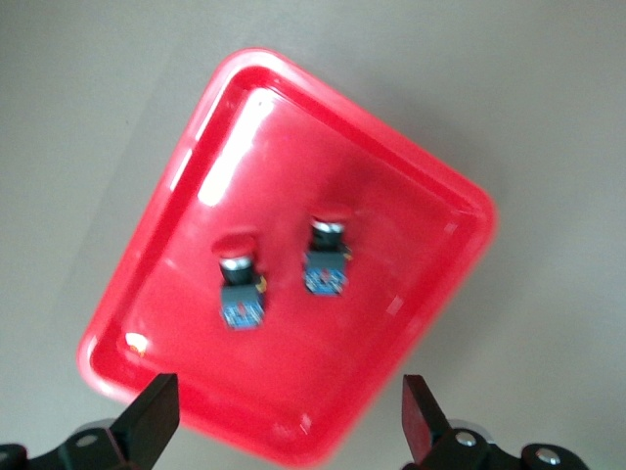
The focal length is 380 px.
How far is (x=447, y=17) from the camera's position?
1.003 ft

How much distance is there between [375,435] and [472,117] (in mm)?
343

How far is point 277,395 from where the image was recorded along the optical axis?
15.50 inches

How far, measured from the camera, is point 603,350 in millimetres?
405

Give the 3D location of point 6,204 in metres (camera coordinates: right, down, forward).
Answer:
(-0.266, -0.030, 0.323)

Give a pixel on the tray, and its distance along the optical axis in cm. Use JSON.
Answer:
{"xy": [391, 323], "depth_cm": 36.9}

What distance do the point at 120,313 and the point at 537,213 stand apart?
0.403 m

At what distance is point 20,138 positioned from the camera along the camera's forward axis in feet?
1.016

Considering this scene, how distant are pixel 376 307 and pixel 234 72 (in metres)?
0.243

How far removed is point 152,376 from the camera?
1.215 ft

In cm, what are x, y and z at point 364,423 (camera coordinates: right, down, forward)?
(5.3, 20.1, 41.2)

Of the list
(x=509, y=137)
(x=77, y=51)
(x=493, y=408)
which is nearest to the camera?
(x=77, y=51)

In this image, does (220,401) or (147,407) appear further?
(220,401)

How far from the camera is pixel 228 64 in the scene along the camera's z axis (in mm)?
274

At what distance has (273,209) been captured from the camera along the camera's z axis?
0.339 m

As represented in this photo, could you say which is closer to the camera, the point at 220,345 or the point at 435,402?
the point at 435,402

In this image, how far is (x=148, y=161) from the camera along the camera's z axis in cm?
32.1

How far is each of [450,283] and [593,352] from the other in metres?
0.209
